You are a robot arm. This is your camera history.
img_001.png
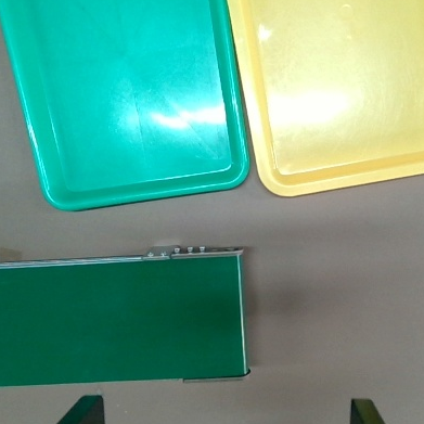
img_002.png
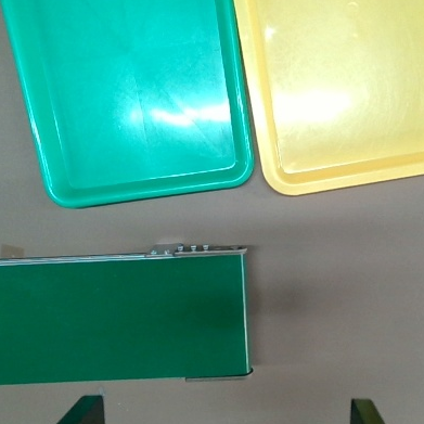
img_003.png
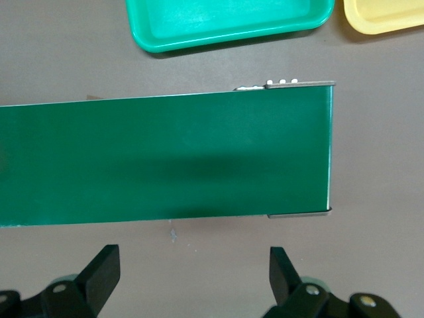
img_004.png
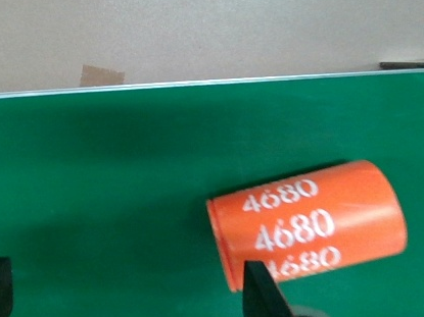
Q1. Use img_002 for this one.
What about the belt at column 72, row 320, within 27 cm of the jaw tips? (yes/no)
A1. no

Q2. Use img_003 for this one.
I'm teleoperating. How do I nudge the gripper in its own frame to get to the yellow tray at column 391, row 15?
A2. 23.8 cm right, 22.2 cm up and 18.3 cm forward to get there.

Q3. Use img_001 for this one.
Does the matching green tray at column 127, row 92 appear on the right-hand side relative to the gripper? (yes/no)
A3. no

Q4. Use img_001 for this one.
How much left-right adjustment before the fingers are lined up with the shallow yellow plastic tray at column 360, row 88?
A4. Best guess: 13.6 cm right.

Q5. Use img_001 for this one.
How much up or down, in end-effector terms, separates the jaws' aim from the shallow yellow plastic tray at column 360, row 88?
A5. About 22.0 cm up.

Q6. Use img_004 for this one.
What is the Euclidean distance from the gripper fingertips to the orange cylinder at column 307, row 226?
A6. About 8.1 cm.

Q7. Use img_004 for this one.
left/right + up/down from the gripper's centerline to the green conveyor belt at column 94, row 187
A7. Go 2.2 cm left and 2.2 cm up.

